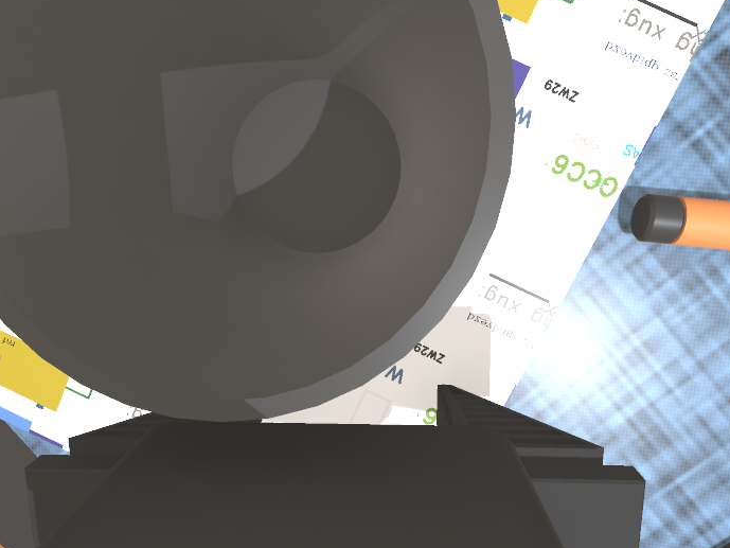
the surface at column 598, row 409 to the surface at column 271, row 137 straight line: 5.2 inches
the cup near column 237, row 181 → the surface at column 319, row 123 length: 1.2 inches
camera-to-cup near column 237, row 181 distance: 6.0 inches
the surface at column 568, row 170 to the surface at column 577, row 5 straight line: 1.7 inches
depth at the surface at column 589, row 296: 6.4 inches
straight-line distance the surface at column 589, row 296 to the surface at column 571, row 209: 1.2 inches
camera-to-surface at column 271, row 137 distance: 5.9 inches
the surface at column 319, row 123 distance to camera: 5.8 inches
